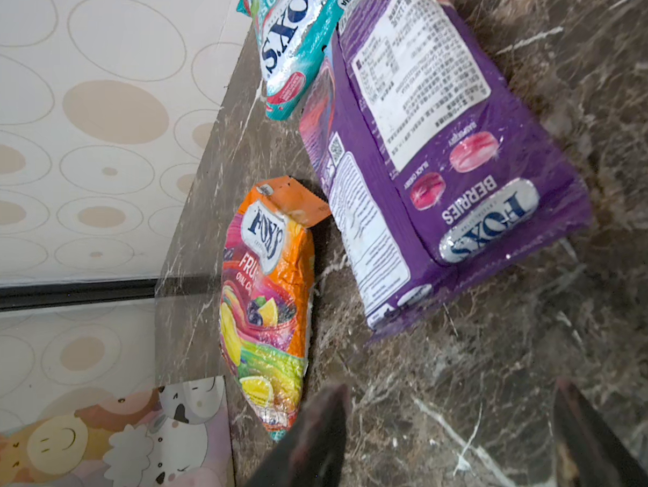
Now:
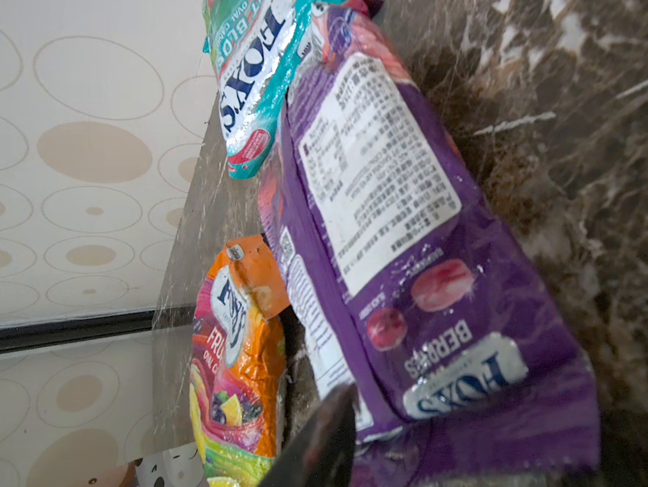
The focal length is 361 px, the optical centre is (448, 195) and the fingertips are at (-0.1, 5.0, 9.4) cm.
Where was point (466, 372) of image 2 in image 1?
[492, 210]
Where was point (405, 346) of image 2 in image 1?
[443, 201]
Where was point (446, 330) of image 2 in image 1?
[476, 184]
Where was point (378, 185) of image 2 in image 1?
[425, 78]
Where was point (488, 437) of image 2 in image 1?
[506, 257]
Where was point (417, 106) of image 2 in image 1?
[457, 20]
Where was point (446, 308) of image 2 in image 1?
[477, 168]
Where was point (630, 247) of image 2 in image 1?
[615, 114]
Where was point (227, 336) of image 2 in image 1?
[260, 256]
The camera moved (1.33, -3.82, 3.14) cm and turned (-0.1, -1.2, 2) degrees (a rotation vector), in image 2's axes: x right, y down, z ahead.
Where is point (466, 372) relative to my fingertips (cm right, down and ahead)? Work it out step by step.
Same point in image 1: (492, 210)
Lens distortion: small
Corrected for the turn = (492, 210) rotated by (0.1, 1.2, -2) degrees = (500, 208)
Parallax in y = 208 − 372 = -164 px
Pixels from centre = 208 − 195 = 13 px
Depth = (focal length × move down − pixels from centre × move ahead) / parallax = (361 × (-3.82) − 13 × 3.14) / (-164) = (-1379.02 − 40.82) / (-164) = -1419.84 / (-164) = 8.7 cm
Right of the camera ≈ 0.4 cm
Down from the camera ≈ 4.0 cm
Offset = (right, down, depth) − fingertips = (0.4, 4.0, 8.7) − (-0.1, 5.0, 9.4) = (0.5, -1.0, -0.7) cm
Between the fingers? maybe
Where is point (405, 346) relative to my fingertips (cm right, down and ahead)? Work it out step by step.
Same point in image 1: (443, 201)
Lens distortion: small
Corrected for the turn = (443, 201) rotated by (0.1, 1.2, -2) degrees = (451, 200)
Parallax in y = 200 − 346 = -146 px
Pixels from centre = 200 − 195 = 5 px
Depth = (focal length × move down − pixels from centre × move ahead) / parallax = (361 × (-3.82) − 5 × 3.14) / (-146) = (-1379.02 − 15.7) / (-146) = -1394.72 / (-146) = 9.6 cm
Right of the camera ≈ -1.1 cm
Down from the camera ≈ 3.8 cm
Offset = (right, down, depth) − fingertips = (-1.1, 3.8, 9.6) − (-0.1, 5.0, 9.4) = (-1.0, -1.2, 0.2) cm
Between the fingers? maybe
